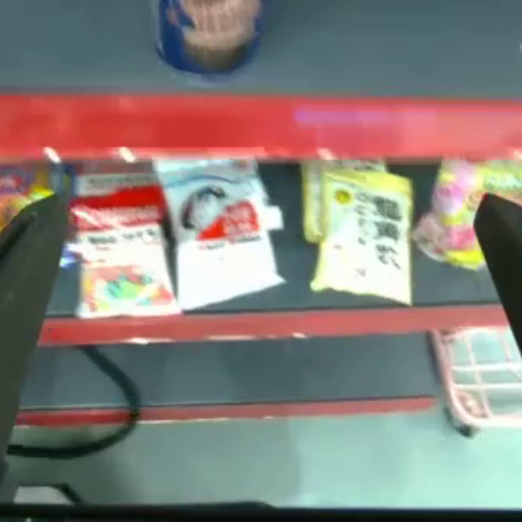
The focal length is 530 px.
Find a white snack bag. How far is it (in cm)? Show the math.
Location: (214, 191)
Endpoints: (176, 240), (264, 225)
Size in the image = √((264 - 176)² + (240 - 225)²) = 89 px
Real size ≈ 11.7 cm
Depth = focal length × real size / size in the image = 530 × 11.7 / 89 = 69.7 cm
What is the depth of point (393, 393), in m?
1.063
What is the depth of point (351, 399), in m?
1.054
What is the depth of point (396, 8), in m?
0.359
